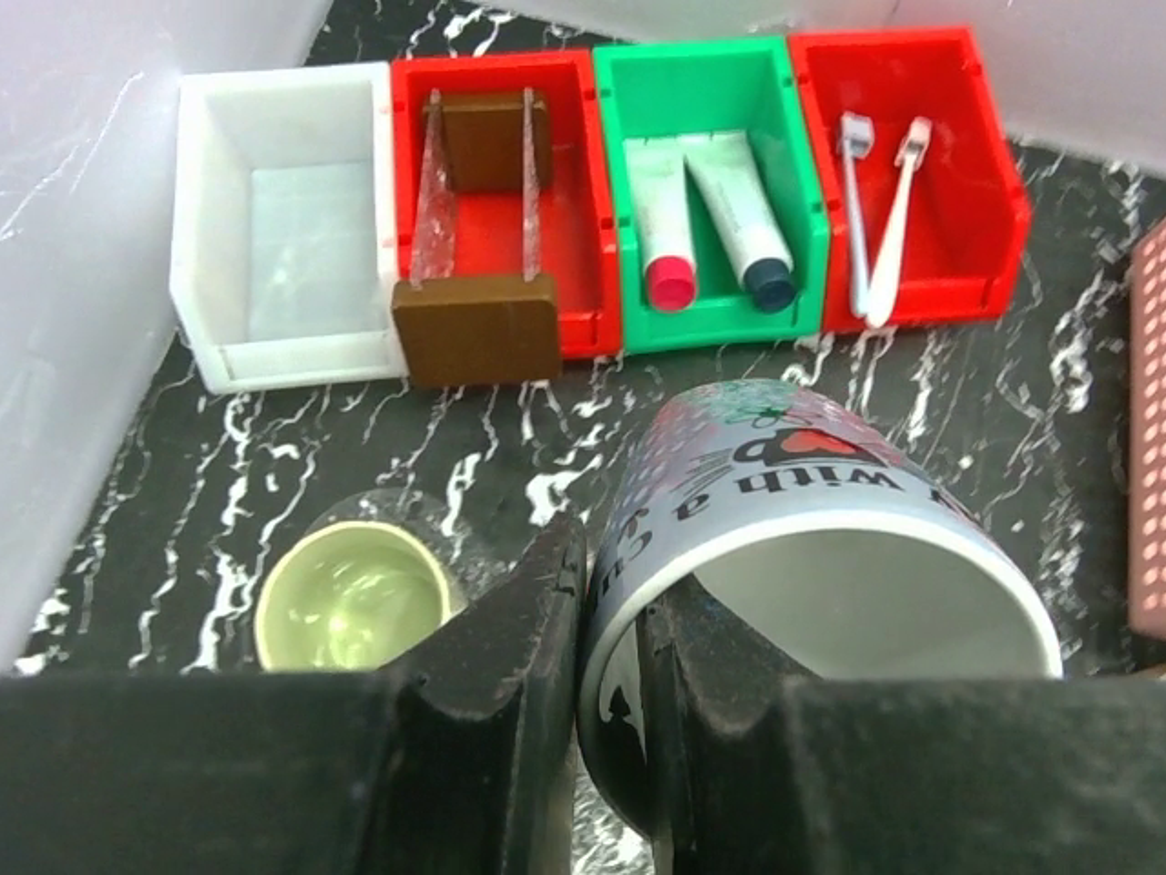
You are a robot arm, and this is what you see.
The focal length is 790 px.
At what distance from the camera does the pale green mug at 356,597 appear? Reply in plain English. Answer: Maybe 43.2 centimetres.
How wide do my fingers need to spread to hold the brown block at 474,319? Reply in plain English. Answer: Looks like 7.6 centimetres.
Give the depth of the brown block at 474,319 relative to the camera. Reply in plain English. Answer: The brown block at 474,319 sits about 37.7 centimetres away.
